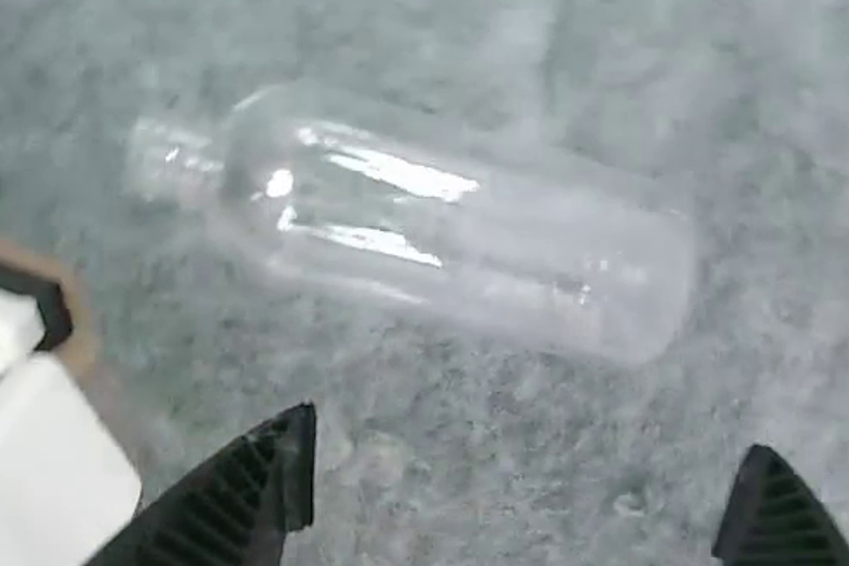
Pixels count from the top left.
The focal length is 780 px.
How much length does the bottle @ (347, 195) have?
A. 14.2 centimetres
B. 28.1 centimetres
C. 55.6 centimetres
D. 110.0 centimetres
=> A.
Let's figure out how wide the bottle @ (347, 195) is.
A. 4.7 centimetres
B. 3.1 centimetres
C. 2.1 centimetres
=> A.
